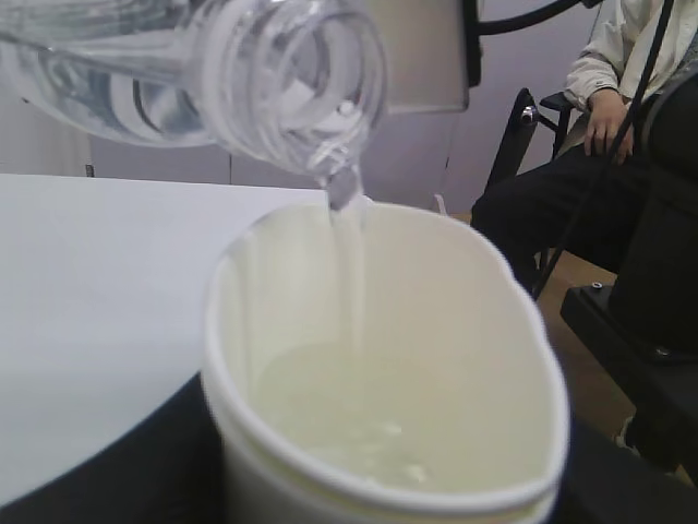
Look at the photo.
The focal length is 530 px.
the point at <540, 66> z-depth: 1.75 m
viewer distance to the point at <205, 170>: 1.57 m
deeper of the point at <47, 364> and the point at <479, 145>: the point at <479, 145>
